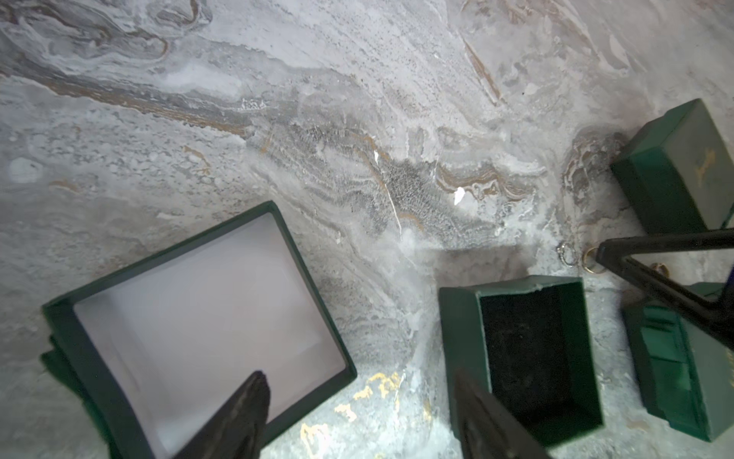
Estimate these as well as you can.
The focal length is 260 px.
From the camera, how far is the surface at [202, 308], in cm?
11.7cm.

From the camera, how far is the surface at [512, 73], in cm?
20.0cm.

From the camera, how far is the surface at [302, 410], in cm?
11.5cm.

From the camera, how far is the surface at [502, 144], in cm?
18.8cm.

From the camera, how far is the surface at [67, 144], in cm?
10.9cm.

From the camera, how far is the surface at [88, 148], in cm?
11.1cm.

